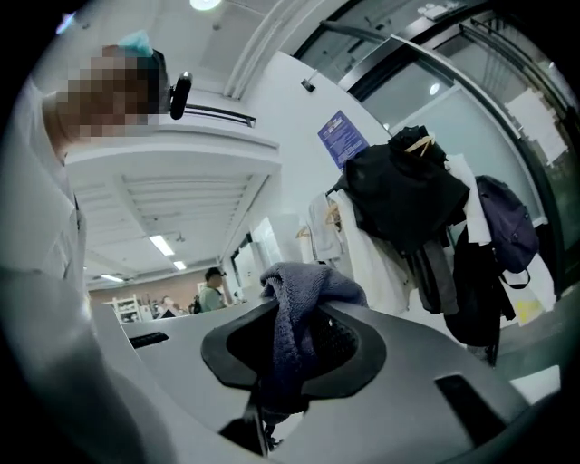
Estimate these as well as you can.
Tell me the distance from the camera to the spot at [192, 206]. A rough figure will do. 7 feet.
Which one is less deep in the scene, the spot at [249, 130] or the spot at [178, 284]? The spot at [249, 130].
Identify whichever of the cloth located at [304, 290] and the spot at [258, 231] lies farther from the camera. The spot at [258, 231].
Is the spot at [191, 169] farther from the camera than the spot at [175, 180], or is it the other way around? The spot at [175, 180].
